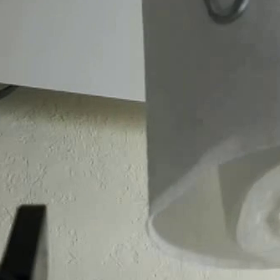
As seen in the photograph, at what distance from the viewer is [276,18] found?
0.578 feet

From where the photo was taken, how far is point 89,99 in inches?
29.67

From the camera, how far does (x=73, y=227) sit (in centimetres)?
64.7

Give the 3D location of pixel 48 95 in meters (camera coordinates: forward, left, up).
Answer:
(0.740, 0.112, 0.054)

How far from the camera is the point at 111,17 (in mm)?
505

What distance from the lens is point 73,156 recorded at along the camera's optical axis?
700mm

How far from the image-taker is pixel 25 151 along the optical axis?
2.248 feet

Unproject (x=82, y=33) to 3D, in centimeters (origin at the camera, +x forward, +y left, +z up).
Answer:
(51.6, 4.9, 9.0)

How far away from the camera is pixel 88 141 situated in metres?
0.718

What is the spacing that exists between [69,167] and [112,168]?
5.0 cm

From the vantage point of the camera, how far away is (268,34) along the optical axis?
17.5cm

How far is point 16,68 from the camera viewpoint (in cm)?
54.6

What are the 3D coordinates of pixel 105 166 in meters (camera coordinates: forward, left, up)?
(0.706, 0.040, -0.030)
